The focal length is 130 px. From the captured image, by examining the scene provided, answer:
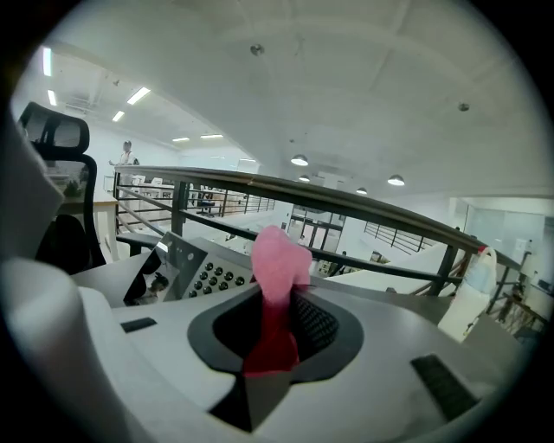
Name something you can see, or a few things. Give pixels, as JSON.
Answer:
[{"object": "cloth", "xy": [277, 290]}]

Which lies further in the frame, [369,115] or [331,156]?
[331,156]

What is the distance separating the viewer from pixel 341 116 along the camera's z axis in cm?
269.0

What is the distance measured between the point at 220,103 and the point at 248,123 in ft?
3.707

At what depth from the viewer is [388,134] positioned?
8.454 ft

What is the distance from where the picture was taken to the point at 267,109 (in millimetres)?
3064

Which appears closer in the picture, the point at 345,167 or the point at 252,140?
the point at 252,140

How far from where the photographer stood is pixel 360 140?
332.0cm

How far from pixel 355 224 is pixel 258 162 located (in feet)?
21.444

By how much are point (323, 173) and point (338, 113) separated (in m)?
3.272

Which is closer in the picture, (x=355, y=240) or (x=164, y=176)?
(x=164, y=176)

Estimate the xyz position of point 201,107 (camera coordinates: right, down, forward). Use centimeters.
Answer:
(-135.0, -197.6, 167.6)

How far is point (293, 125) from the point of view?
3.552m

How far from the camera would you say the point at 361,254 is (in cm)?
702.6

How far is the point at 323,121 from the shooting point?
3089mm

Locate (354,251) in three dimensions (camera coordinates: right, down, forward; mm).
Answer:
(4669, 1926, 7228)

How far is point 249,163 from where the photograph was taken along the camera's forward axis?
5473mm

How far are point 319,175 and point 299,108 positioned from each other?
3.454 m
